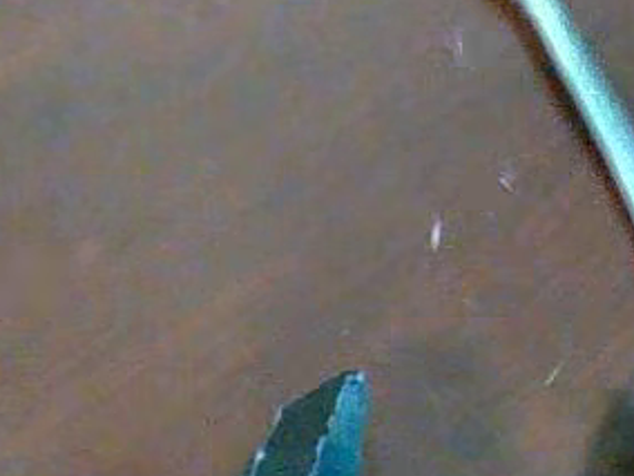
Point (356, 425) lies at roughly 5.0 inches from the camera.
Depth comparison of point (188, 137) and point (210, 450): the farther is point (188, 137).
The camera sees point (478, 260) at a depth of 5.2 inches.
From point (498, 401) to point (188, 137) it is 2.5 inches.
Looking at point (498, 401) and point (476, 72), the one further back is point (476, 72).
